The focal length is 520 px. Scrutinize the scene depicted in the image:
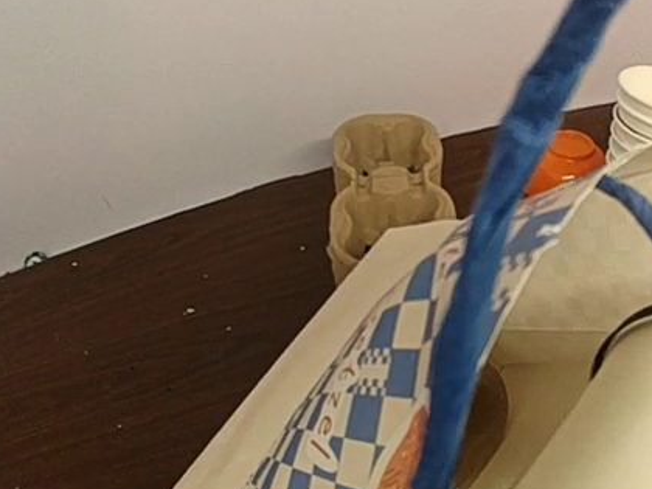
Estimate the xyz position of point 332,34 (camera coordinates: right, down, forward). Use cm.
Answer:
(0.3, -24.3, 57.6)

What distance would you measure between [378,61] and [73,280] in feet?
1.514

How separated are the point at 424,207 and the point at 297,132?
25.4 cm

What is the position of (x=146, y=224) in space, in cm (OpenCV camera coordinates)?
(-24.1, -2.9, 67.5)

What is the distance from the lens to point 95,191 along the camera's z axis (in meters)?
0.638

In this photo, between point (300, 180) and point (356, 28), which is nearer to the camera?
point (356, 28)

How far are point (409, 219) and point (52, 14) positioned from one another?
443 millimetres

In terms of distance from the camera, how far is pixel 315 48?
1.918 ft

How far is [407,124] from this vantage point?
531 millimetres

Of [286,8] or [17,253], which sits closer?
[286,8]

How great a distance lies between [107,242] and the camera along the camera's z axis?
0.650m

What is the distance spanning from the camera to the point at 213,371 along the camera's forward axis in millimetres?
475

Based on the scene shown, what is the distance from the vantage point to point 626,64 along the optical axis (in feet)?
2.196

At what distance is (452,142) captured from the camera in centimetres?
67.2

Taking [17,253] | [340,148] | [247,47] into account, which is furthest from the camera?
[17,253]

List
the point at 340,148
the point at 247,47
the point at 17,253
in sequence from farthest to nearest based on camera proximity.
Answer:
the point at 17,253 → the point at 247,47 → the point at 340,148

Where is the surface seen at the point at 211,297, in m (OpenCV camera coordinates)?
(-0.121, 0.054, 0.544)

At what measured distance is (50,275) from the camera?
0.629m

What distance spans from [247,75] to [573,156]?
0.383 meters

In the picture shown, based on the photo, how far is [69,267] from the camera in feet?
2.073

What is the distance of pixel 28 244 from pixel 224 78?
0.359m

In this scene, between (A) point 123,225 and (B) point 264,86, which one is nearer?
(B) point 264,86

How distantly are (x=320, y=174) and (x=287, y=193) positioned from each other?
50 millimetres
